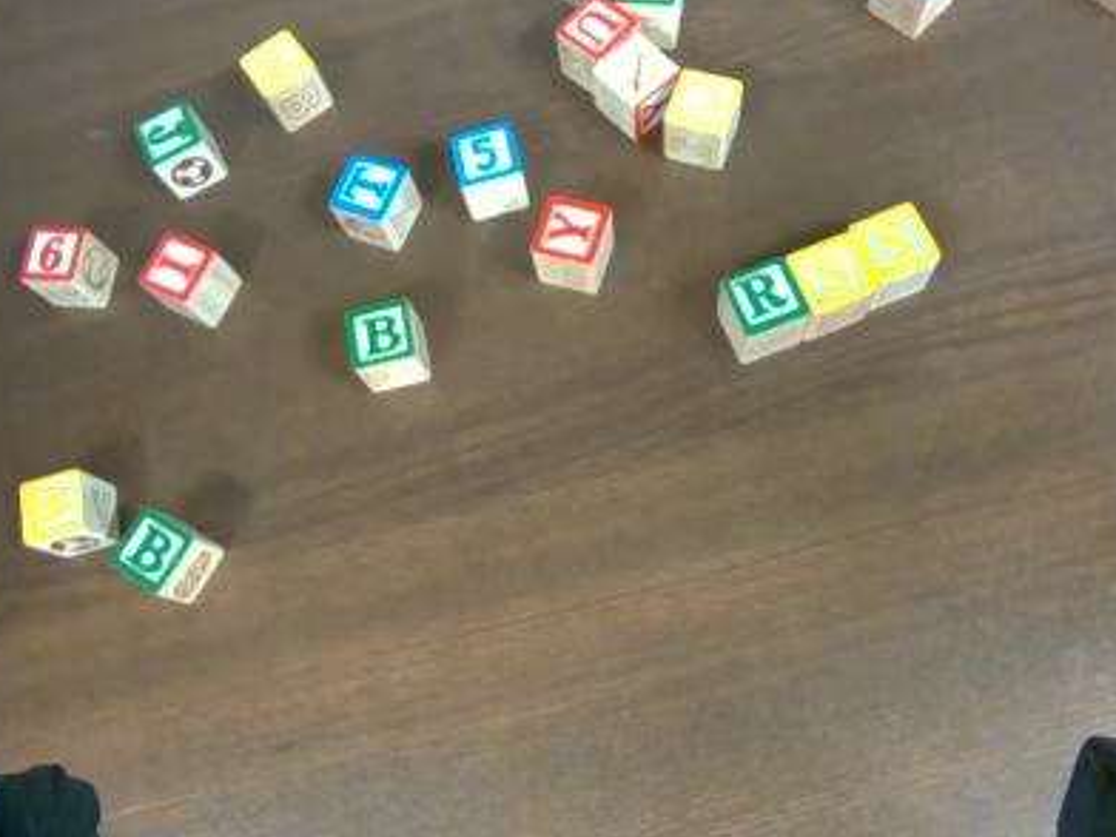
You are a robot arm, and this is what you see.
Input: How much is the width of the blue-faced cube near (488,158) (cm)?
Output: roughly 3.2 centimetres
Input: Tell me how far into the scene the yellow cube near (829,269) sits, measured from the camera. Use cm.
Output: roughly 39.8 centimetres
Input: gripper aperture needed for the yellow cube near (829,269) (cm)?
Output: roughly 3.2 centimetres
